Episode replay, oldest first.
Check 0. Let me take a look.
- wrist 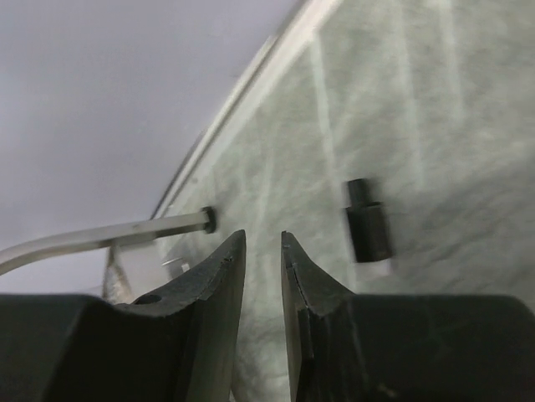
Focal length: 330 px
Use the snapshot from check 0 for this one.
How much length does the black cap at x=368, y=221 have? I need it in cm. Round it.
3
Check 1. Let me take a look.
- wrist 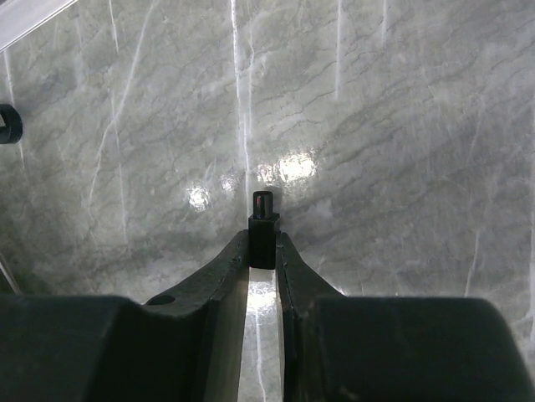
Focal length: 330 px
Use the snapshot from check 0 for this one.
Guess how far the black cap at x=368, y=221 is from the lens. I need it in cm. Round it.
13
